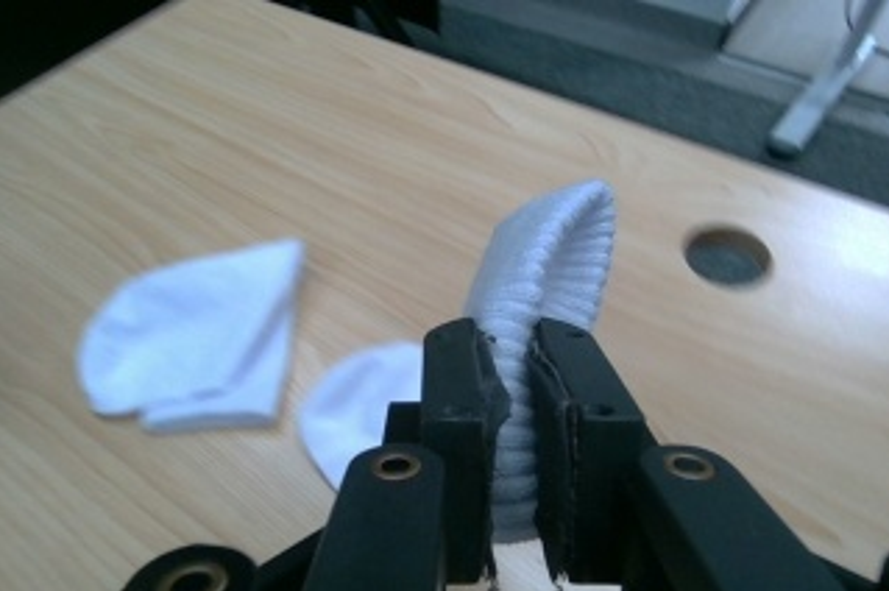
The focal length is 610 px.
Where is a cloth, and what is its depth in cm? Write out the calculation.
Position in the image: (188, 338)
Opposite edges: (83, 346), (291, 331)
Apparent span = sqrt((291 - 83)^2 + (346 - 331)^2) = 209 px
Actual span ≈ 11.6 cm
Distance = focal length * actual span / apparent span = 610 * 11.6 / 209 = 33.9 cm
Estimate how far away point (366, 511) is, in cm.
6.2
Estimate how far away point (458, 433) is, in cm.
7.5
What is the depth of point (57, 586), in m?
0.271
